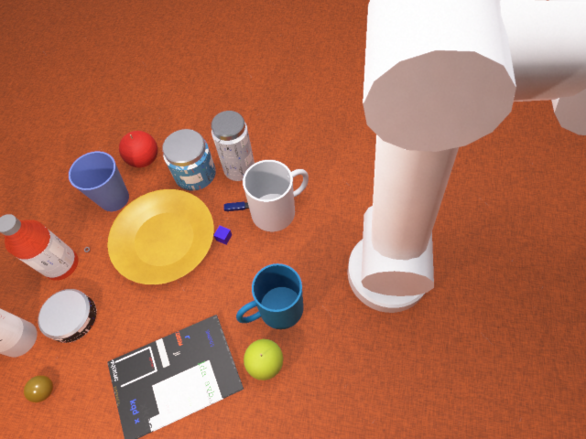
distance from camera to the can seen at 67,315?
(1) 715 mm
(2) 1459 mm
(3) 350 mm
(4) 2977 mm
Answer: 1
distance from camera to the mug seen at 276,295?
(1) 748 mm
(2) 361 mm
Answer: 1
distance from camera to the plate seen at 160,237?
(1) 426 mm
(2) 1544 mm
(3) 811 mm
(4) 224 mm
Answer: 3
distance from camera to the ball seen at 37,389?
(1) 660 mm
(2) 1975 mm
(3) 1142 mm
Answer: 1
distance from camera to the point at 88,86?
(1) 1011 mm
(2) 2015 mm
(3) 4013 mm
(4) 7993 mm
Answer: 1
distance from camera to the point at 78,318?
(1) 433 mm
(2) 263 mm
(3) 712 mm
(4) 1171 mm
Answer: 3
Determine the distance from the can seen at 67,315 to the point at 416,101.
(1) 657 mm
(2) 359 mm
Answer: 1
